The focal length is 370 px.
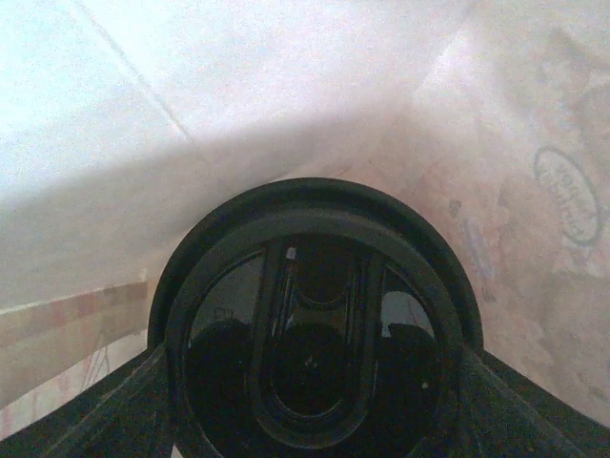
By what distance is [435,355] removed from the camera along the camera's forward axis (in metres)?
0.084

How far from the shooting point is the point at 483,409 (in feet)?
0.194

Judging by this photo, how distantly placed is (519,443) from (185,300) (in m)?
0.068

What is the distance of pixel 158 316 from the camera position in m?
0.094

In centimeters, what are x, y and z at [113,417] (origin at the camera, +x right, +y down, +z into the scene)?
(-3.1, 3.0, 6.0)

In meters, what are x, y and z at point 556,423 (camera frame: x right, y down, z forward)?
(0.038, 0.029, 0.055)

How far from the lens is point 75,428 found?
54mm

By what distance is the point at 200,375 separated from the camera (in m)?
0.086

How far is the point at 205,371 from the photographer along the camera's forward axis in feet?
0.284

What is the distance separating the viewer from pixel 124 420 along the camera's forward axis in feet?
0.187

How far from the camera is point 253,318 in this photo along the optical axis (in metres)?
0.088

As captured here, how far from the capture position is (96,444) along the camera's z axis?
54mm

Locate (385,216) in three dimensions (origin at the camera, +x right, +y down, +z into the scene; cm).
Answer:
(2.2, -0.4, 9.7)
